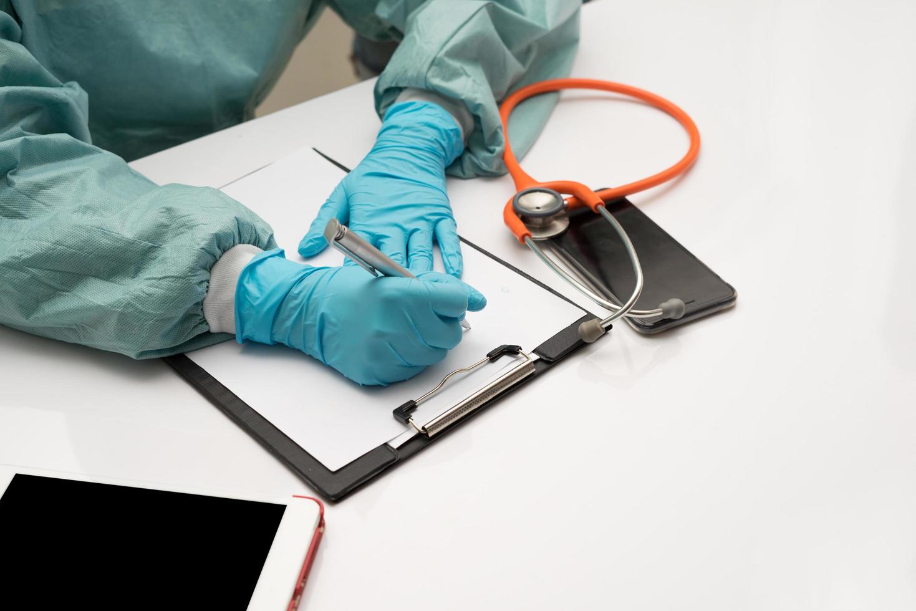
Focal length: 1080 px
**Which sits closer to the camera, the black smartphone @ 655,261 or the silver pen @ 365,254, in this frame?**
The silver pen

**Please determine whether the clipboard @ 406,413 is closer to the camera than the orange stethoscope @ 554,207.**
Yes

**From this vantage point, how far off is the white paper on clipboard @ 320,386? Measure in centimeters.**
Approx. 77.1 centimeters

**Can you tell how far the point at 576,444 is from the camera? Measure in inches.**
Approx. 28.8 inches

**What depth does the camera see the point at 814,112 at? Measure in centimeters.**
Approx. 104.9 centimeters

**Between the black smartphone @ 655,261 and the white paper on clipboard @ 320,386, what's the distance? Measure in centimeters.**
Approx. 28.9 centimeters

